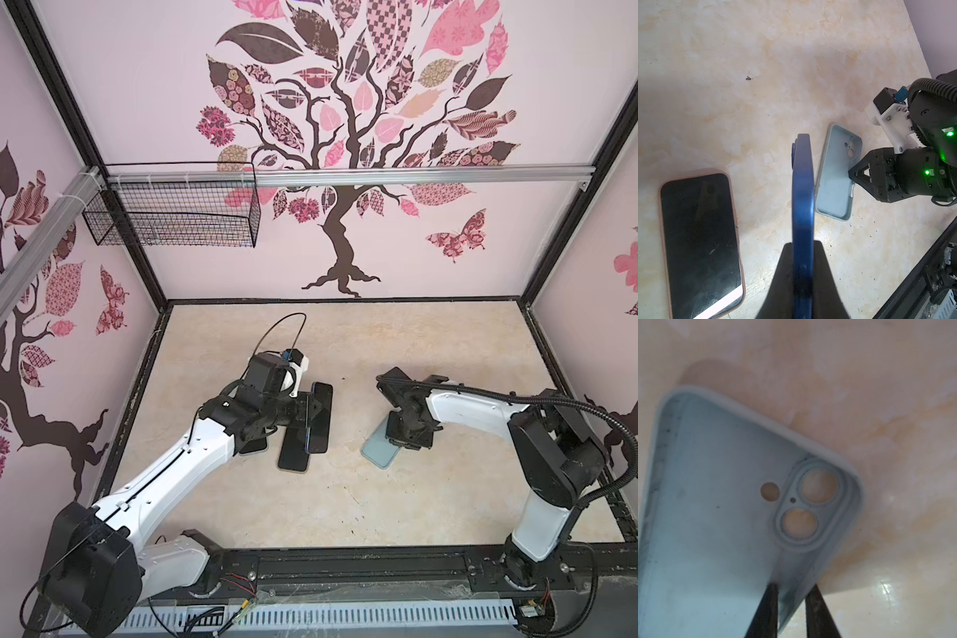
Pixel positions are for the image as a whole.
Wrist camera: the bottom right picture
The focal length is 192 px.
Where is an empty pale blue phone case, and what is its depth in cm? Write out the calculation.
Pixel: (719, 526)
Edge pixels: (639, 520), (835, 551)
Apparent size = √((835 − 639)² + (551 − 520)²) = 198 px
True size ≈ 8.8 cm
Distance from the camera = focal length × true size / apparent size = 192 × 8.8 / 198 = 8.5 cm
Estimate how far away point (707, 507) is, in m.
0.081
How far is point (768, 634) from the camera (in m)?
0.063
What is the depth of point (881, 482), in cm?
7.5
